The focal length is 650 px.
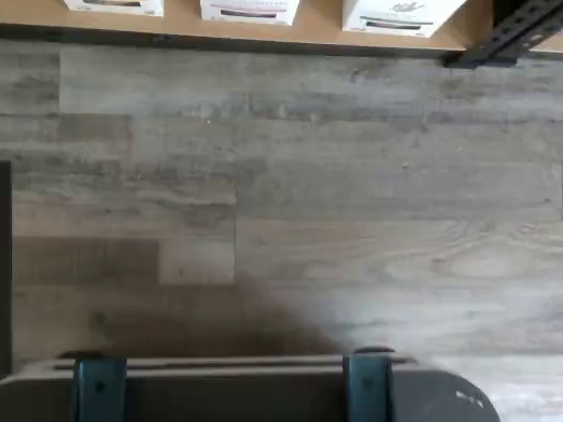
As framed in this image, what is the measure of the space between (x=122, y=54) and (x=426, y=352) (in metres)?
0.614

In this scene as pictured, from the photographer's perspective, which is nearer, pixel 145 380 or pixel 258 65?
pixel 145 380

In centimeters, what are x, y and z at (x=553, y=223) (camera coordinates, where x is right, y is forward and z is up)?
(40.8, 97.7, -1.9)

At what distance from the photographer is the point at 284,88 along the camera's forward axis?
0.946 metres

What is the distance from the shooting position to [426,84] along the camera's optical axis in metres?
0.965

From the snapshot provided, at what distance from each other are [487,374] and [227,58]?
599mm

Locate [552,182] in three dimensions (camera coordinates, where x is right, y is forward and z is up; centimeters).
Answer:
(40.6, 97.8, 4.2)

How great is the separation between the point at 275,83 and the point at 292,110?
0.046 metres

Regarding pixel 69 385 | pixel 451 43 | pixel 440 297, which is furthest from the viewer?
pixel 440 297

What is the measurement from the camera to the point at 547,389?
3.190ft

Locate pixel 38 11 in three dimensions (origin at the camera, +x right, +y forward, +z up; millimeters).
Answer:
(-314, 850, 257)

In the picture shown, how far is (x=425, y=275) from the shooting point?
952mm

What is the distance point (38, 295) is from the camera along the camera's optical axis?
2.972ft

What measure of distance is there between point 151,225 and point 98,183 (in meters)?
0.094

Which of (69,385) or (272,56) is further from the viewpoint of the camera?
(272,56)

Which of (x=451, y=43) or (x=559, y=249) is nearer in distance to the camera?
(x=451, y=43)

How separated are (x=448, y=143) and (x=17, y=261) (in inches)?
25.13

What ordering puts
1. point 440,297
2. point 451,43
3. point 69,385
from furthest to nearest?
point 440,297 → point 451,43 → point 69,385

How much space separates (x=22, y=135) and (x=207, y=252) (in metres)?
0.303

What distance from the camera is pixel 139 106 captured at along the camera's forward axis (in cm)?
92.6

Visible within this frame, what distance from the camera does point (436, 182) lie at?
0.959 m

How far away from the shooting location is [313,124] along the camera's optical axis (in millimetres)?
946

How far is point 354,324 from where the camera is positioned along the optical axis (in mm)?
940
